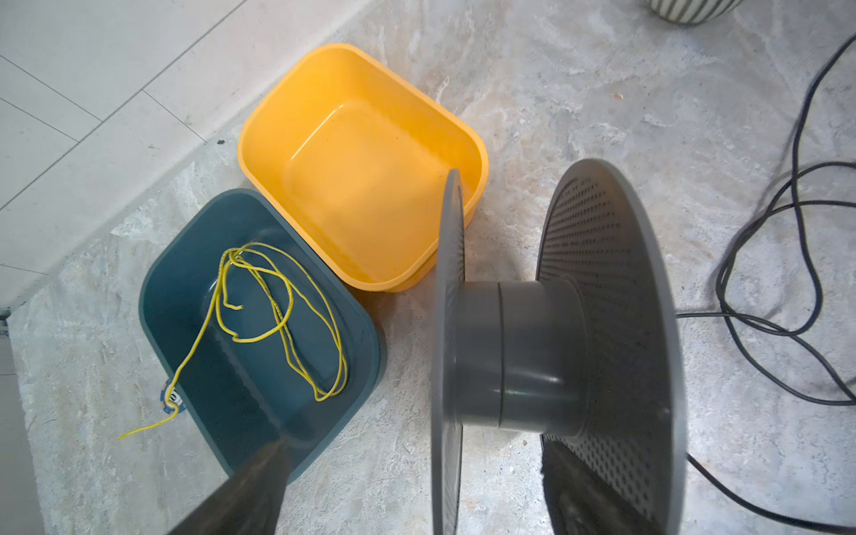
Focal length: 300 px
Operator: If every pixel's y were replaced by height minus y, which side would the dark blue bin near (157, 297) land on, left or right? Format: JSON
Robot: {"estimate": "left"}
Operator: Would you agree or disagree that, from the camera's view, the grey spool near (518, 357) is not on the gripper's left? Format: JSON
Robot: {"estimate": "agree"}
